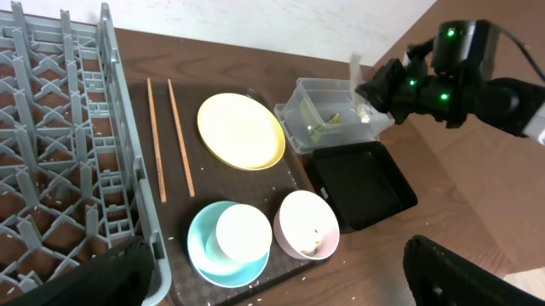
- Which image direction, left or right, takes a centred tool away from the grey dish rack @ (77, 200)?
= right
- Would at least one of these be false in the camera view: 'the white cup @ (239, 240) is right of the gripper', 'the gripper is left of the white cup'?
= yes
